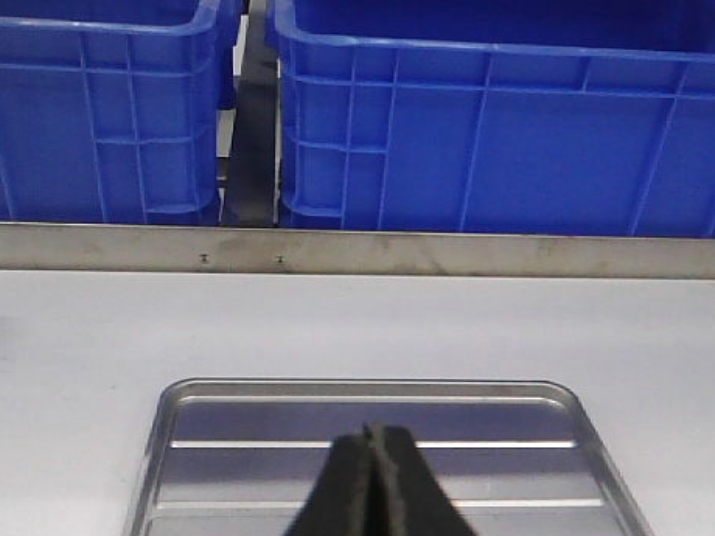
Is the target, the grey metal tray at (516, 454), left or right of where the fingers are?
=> right
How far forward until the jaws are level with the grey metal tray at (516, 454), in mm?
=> 252 millimeters
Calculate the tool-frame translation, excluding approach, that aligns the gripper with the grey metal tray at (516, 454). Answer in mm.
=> right: 79 millimeters, down: 159 millimeters
